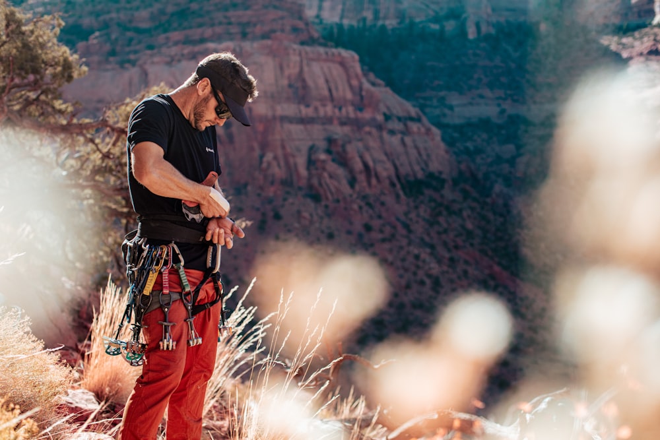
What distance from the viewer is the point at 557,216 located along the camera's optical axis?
34406mm

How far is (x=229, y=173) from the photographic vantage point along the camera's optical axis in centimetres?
3077

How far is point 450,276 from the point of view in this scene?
27.8 metres

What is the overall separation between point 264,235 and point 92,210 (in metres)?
17.3

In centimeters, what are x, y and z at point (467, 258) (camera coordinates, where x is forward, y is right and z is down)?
(2944, 841, 238)

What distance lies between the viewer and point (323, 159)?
1243 inches

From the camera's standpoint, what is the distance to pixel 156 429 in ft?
7.30

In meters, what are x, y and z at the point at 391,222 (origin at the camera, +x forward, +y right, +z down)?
(30.45, 3.90, 0.17)

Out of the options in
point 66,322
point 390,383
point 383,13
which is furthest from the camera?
point 383,13

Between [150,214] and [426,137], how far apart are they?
37.1 meters

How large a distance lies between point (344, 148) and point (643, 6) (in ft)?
131

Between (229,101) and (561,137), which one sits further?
(561,137)

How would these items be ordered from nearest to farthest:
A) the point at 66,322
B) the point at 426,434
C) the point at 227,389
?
the point at 426,434
the point at 227,389
the point at 66,322

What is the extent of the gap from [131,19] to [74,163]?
32747mm

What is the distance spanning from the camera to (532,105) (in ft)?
151

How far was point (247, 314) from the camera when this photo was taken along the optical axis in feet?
10.3

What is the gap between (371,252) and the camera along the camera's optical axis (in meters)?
27.7

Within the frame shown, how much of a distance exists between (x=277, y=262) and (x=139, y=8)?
2745 centimetres

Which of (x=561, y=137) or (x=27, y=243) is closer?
(x=27, y=243)

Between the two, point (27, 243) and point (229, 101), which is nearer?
point (229, 101)

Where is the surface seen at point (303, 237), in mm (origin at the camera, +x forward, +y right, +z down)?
(27500, -1489, 1018)

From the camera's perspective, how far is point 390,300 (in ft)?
84.0

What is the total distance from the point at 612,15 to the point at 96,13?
1981 inches
